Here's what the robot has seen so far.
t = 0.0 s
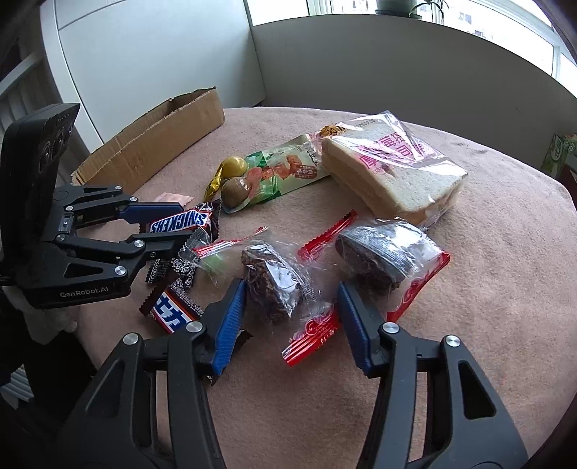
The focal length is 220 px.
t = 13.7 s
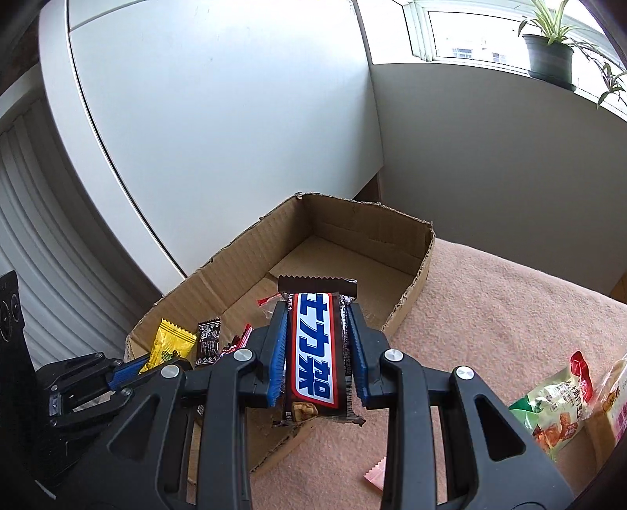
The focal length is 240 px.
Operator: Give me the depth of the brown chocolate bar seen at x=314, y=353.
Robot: Estimated at 8.9 cm.
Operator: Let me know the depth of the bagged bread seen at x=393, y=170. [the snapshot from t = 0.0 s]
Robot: I'd estimate 14.0 cm.
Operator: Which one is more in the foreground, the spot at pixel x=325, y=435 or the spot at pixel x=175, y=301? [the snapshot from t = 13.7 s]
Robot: It looks like the spot at pixel x=325, y=435 is nearer.
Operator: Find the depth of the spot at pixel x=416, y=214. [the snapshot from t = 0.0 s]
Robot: That's 12.0 cm.
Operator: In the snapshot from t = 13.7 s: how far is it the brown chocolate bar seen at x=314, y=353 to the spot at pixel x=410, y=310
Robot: Looks like 13.9 cm.
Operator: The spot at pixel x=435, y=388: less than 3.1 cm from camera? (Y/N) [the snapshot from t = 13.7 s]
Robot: N.
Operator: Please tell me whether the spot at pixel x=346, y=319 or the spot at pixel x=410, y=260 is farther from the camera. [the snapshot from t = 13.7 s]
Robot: That would be the spot at pixel x=410, y=260.
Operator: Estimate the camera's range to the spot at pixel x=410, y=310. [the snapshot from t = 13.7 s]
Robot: The spot at pixel x=410, y=310 sits about 19.8 cm away.
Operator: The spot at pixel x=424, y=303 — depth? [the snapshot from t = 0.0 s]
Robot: I'd estimate 10.9 cm.
